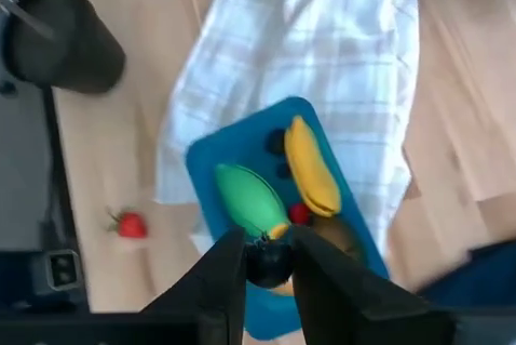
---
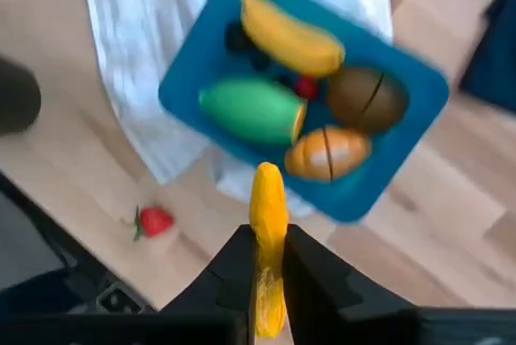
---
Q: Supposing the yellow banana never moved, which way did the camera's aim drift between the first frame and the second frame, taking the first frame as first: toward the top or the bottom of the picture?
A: the bottom
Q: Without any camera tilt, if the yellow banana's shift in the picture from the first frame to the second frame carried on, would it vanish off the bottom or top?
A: top
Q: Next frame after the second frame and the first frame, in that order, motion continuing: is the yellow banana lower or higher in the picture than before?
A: lower
